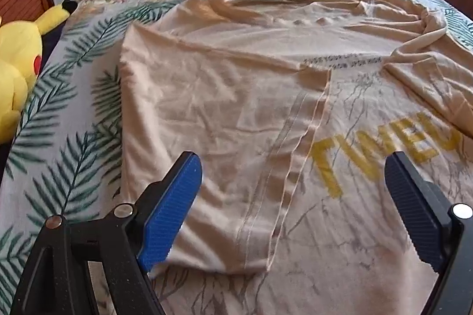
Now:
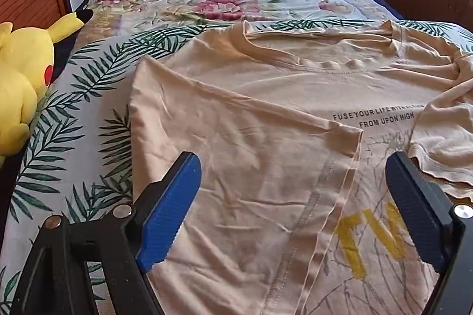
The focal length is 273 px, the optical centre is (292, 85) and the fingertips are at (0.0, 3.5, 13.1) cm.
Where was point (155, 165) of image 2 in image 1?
[143, 104]
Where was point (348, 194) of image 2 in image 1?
[320, 122]
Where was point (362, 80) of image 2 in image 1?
[332, 33]
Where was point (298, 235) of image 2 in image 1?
[274, 156]
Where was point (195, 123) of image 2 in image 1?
[179, 70]
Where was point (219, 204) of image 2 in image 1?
[201, 133]
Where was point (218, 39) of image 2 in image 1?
[199, 6]
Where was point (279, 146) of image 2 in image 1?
[255, 83]
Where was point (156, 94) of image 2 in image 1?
[143, 51]
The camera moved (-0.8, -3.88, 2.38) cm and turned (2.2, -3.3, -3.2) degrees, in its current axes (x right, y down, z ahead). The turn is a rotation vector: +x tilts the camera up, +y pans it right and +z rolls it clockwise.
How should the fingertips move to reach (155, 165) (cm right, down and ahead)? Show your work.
In image 1: (143, 104)
Lens distortion: too large to triangulate
Depth ≈ 16.3 cm
Right of the camera ≈ -9.3 cm
Down from the camera ≈ 5.5 cm
From the fingertips = (right, down, depth) - fingertips = (-9.3, 5.5, 16.3) - (0.0, 3.5, 13.1) = (-9.3, 2.0, 3.2) cm
Would the fingertips close on that exact spot? no
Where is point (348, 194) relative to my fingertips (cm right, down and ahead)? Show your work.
In image 1: (320, 122)
Lens distortion: too large to triangulate
Depth ≈ 17.4 cm
Right of the camera ≈ 3.9 cm
Down from the camera ≈ 7.5 cm
From the fingertips = (right, down, depth) - fingertips = (3.9, 7.5, 17.4) - (0.0, 3.5, 13.1) = (3.9, 4.0, 4.3) cm
Would the fingertips close on that exact spot? no
